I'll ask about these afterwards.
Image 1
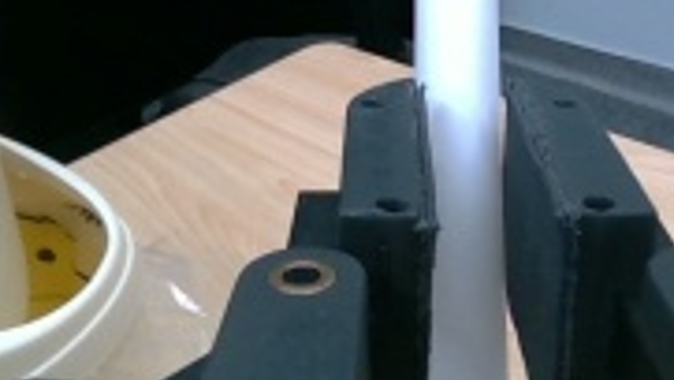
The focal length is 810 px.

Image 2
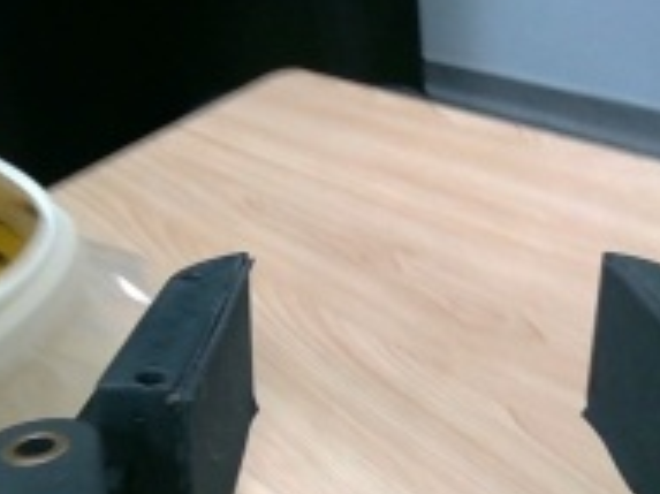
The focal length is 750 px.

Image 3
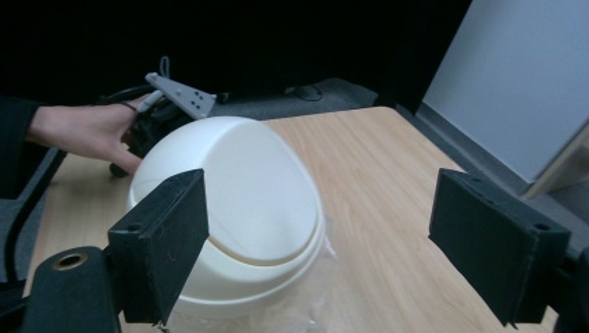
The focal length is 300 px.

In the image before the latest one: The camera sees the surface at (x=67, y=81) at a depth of 1508 millimeters.
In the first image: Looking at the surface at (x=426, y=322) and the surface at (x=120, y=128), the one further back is the surface at (x=120, y=128).
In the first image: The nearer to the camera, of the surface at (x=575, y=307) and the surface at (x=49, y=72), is the surface at (x=575, y=307).
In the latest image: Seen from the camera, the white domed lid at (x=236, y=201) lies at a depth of 169 millimeters.
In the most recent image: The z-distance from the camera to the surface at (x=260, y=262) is 166 millimeters.
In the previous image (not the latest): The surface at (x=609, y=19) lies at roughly 1561 millimeters from the camera.
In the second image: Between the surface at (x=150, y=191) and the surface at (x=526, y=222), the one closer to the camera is the surface at (x=526, y=222).
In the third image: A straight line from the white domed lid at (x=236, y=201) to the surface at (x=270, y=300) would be 61 millimeters long.
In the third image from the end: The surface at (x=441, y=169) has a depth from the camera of 99 millimeters.
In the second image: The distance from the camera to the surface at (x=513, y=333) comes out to 383 millimeters.
